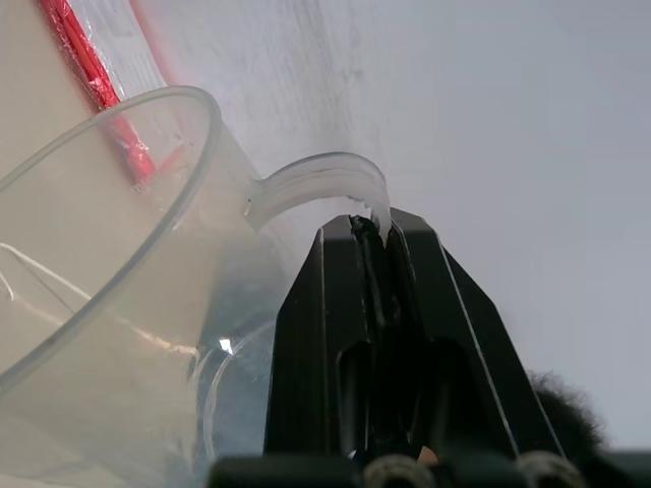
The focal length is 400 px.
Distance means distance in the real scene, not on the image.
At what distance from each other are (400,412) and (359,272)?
25 mm

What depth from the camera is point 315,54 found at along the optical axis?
54.1 cm

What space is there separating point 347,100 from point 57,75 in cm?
39.8

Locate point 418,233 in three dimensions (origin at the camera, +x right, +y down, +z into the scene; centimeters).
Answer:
(1.7, -0.1, 7.3)

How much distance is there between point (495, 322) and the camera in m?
0.062

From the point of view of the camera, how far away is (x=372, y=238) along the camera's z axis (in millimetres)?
76

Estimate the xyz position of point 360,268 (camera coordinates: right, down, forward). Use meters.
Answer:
(0.006, 0.005, 0.067)

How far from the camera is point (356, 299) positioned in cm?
6.2

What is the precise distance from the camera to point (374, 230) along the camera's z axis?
0.079 m

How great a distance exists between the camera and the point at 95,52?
28.5cm

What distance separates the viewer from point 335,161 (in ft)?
0.282

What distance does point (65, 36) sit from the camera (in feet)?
0.864

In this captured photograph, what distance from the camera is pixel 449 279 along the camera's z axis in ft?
0.213

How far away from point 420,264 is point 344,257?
0.042 feet

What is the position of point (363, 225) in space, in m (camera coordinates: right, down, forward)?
(0.007, -0.003, 0.079)
